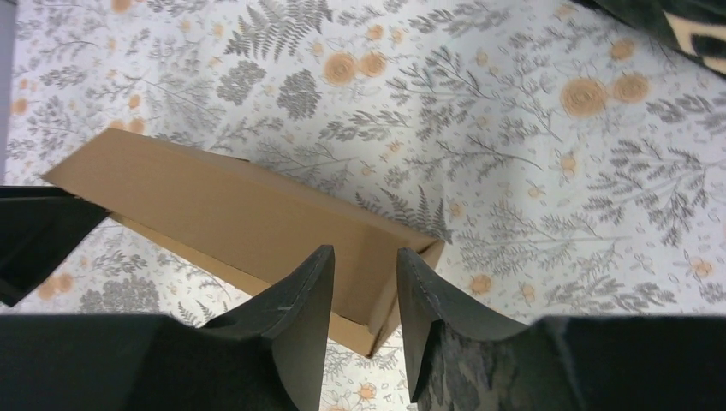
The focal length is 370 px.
Input: If the end effector travels 1 in straight along where it's pointed, does it stop short of the cardboard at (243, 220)?
Output: yes
Input: Is the cloth at (505, 122) right of the gripper or left of it?
Output: right
Input: How far should you strafe to line up with the cardboard?
Output: left by 3.0 in
Input: How far is it, along the gripper's heading, from the fingertips to the cloth at (505, 122)?
Output: roughly 9.1 in
